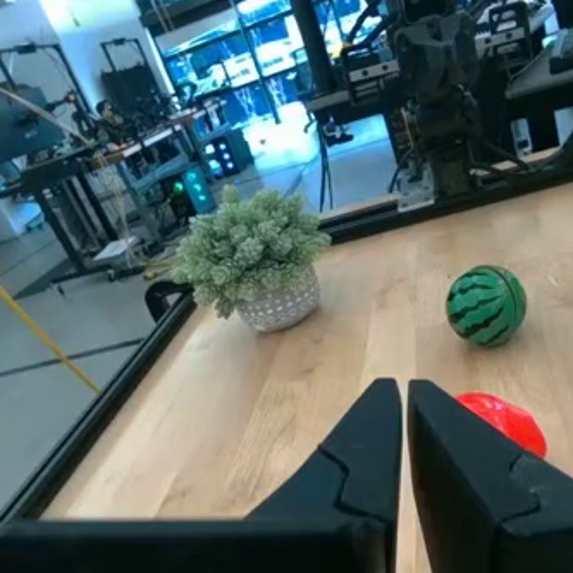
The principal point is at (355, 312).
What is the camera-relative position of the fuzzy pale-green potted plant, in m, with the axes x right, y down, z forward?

-0.094, -0.062, 0.516

